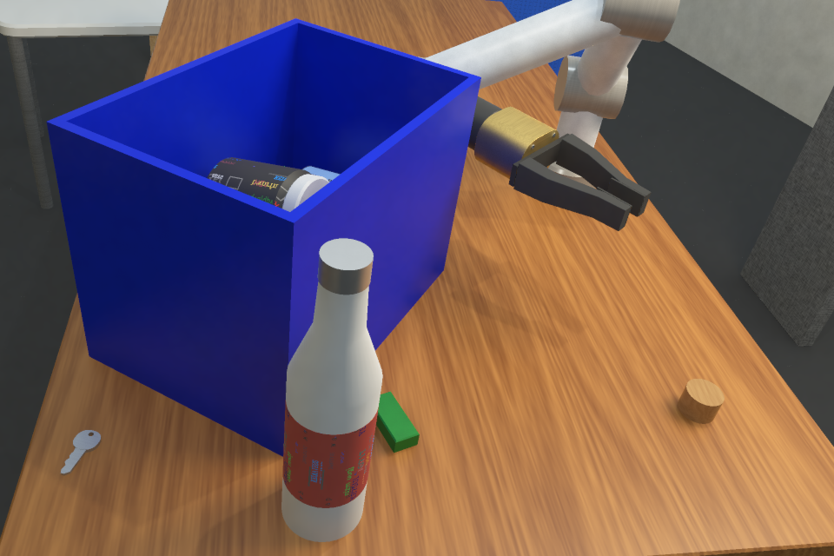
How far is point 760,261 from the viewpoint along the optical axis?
193.8 cm

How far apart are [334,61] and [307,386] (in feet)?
1.291

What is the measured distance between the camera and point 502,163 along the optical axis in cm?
72.4

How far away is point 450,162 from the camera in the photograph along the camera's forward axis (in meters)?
0.684

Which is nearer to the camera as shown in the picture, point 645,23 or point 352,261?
point 352,261

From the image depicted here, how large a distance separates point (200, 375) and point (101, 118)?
20.4 centimetres

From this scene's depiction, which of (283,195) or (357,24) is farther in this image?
(357,24)

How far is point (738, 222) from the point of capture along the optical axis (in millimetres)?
2255

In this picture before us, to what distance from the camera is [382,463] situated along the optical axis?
23.17 inches

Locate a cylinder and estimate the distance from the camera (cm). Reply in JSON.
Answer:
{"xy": [700, 400], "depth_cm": 66.1}

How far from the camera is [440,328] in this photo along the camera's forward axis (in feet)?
2.386

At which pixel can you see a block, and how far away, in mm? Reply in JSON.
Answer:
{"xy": [395, 424], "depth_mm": 603}

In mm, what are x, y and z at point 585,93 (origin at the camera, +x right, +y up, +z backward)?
(203, 222, -894)

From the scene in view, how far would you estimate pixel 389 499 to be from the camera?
1.844 ft

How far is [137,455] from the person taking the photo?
1.848 ft

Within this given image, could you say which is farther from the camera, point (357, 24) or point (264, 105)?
point (357, 24)

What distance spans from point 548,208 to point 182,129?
0.484m

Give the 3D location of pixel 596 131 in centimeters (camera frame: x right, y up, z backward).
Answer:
(22.7, 18.5, -94.1)

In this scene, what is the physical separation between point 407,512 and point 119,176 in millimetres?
316
